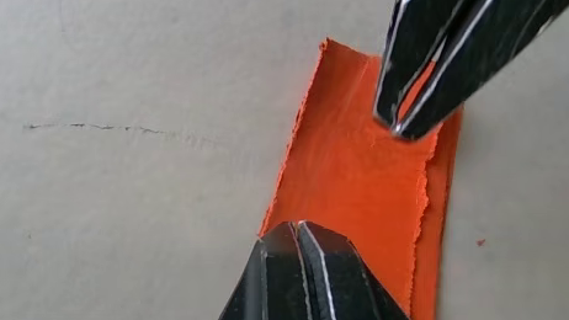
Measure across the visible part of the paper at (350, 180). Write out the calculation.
Physical span ≈ 3.9 cm
Opposite edges: (285, 160), (444, 210)
Apparent span = √((444 − 285)² + (210 − 160)²) = 167 px
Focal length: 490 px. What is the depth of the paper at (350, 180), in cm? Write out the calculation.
Distance from the camera = focal length × physical span ÷ apparent span = 490 × 3.9 ÷ 167 = 11.4 cm
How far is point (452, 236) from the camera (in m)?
0.111
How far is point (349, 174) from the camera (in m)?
0.116
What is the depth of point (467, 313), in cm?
10.3
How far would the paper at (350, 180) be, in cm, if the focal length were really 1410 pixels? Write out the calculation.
Distance from the camera = focal length × physical span ÷ apparent span = 1410 × 3.9 ÷ 167 = 32.9 cm
